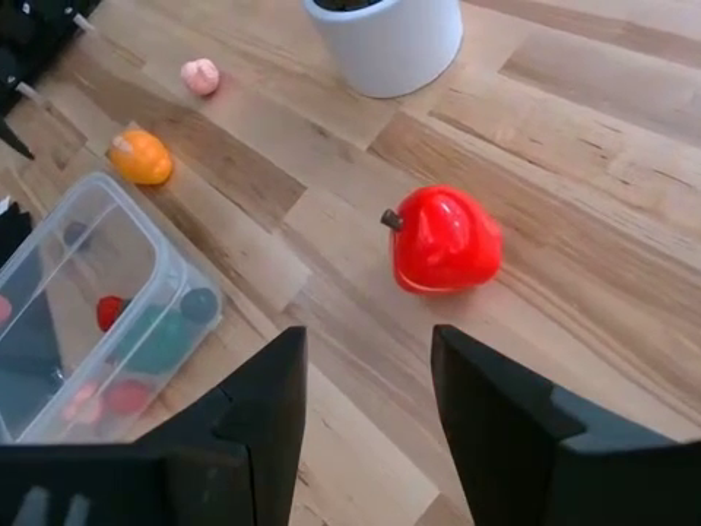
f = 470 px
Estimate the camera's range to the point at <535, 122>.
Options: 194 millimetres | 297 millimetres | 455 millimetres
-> 297 millimetres
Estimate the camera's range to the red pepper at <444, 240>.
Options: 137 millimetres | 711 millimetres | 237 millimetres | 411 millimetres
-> 237 millimetres
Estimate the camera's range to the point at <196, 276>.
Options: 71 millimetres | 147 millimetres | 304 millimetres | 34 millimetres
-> 304 millimetres
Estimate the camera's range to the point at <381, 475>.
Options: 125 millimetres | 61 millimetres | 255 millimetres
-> 255 millimetres
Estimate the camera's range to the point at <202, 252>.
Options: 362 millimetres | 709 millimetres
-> 362 millimetres
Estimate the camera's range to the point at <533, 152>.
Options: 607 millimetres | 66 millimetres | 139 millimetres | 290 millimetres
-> 290 millimetres
